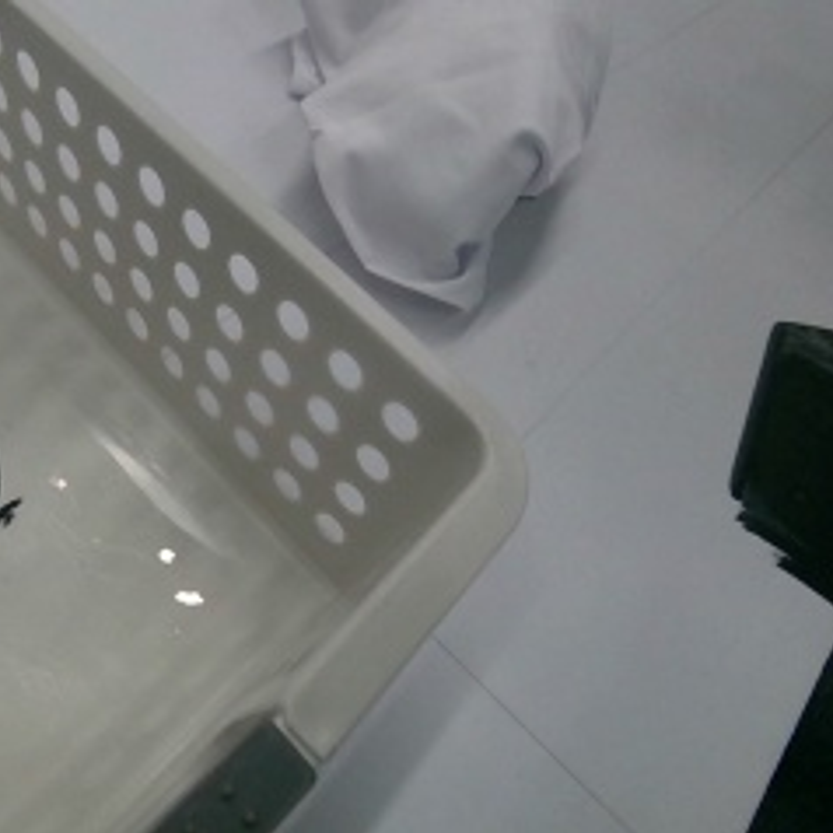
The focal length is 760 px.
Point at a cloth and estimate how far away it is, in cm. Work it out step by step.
Position in the image: (467, 120)
Opposite edges: (313, 155), (575, 155)
Size in the image = 575 - 313 = 262 px
Real size ≈ 8.4 cm
Depth = focal length · real size / size in the image = 760 · 8.4 / 262 = 24.4 cm
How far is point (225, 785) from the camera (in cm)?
9.4
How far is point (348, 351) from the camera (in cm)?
14.8
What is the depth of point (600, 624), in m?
0.214
